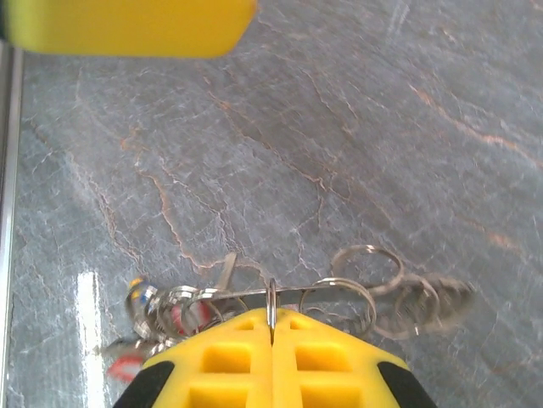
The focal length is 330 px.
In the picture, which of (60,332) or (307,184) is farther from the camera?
(307,184)

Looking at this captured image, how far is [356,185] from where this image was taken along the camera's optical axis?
285 millimetres

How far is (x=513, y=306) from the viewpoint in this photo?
0.236m

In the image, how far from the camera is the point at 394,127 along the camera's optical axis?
1.062ft

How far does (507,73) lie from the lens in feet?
1.234

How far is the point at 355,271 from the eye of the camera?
24.5cm

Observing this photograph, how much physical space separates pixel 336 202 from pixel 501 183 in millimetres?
153

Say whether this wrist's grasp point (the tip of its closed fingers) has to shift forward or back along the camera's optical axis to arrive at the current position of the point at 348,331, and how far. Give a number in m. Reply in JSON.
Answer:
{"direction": "forward", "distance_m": 0.129}

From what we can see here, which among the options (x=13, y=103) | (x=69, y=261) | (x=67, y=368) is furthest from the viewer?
(x=13, y=103)

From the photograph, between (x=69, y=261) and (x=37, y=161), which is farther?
(x=37, y=161)

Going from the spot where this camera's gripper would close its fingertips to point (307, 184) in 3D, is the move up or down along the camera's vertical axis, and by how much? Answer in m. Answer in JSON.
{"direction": "up", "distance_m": 0.050}

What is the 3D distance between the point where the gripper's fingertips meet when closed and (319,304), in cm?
14.6

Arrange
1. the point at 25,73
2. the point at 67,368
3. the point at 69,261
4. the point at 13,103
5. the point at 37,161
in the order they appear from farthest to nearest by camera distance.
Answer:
the point at 25,73
the point at 13,103
the point at 37,161
the point at 69,261
the point at 67,368

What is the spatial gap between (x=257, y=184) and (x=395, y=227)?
0.387ft

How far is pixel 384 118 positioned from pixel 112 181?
10.21 inches

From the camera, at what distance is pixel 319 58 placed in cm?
37.4

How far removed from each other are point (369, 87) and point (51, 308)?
342 millimetres

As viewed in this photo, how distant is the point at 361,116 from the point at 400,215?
11.4cm

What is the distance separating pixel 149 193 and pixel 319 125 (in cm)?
16.7

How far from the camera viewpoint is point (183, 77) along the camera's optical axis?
13.66 inches

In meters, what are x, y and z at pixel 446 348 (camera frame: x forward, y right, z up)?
(0.220, 0.115, -0.098)

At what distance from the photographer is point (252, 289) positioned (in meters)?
0.235

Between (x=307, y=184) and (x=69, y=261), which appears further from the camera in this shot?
(x=307, y=184)

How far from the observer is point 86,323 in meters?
0.218

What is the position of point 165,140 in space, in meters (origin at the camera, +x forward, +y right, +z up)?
(0.302, -0.100, 0.055)

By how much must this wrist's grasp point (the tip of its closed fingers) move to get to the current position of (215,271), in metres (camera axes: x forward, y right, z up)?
(0.147, -0.044, -0.016)

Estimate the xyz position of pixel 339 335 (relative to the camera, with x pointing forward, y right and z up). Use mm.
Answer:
(75, 15, -30)
